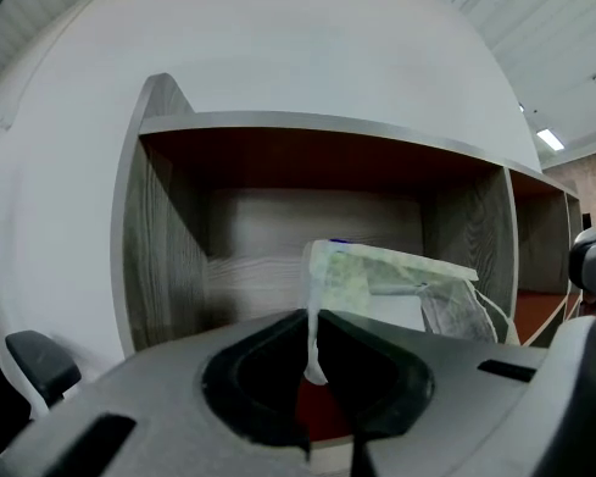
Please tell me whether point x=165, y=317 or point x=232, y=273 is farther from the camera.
point x=232, y=273
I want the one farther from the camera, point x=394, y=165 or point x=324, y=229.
point x=324, y=229
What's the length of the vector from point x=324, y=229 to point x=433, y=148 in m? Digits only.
0.151
